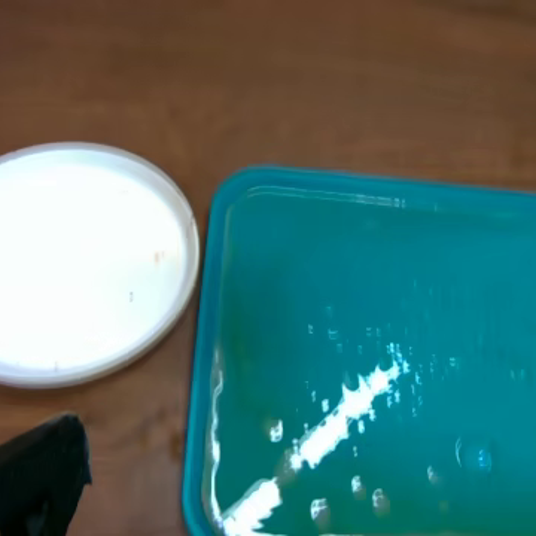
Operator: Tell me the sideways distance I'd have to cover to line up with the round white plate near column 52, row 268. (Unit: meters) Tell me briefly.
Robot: Should be 0.197 m to the left.
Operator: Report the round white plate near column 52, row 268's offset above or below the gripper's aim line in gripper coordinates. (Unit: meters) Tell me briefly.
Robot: Go 0.083 m down.
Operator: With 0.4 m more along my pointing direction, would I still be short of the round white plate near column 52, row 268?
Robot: no
